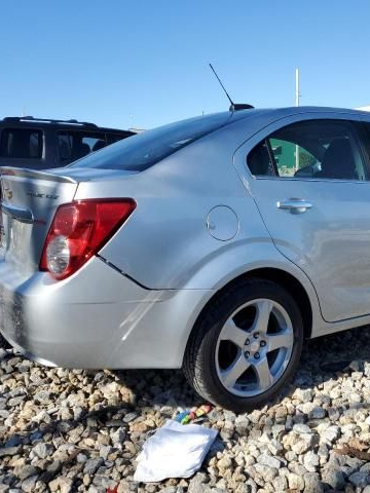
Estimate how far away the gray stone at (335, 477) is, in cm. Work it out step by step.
Edges: (334, 467), (334, 489)
Physical size: about 9.8 cm
Size in the image = 489 - 467 = 22 px
Focal length: about 510 px
Distance = focal length * physical size / size in the image = 510 * 9.8 / 22 = 227.2 cm
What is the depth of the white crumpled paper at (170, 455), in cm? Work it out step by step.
Edges: (134, 480), (216, 430)
Physical size: about 44.8 cm
Size in the image = sqrt((216 - 134)^2 + (480 - 430)^2) = 96 px
Distance = focal length * physical size / size in the image = 510 * 44.8 / 96 = 238.0 cm
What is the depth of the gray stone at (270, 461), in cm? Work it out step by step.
Edges: (257, 457), (281, 466)
Physical size: about 11.7 cm
Size in the image = sqrt((281 - 257)^2 + (466 - 457)^2) = 26 px
Distance = focal length * physical size / size in the image = 510 * 11.7 / 26 = 229.5 cm
